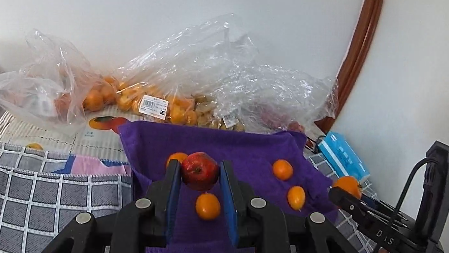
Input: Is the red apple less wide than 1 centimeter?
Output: no
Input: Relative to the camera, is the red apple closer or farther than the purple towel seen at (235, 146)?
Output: closer
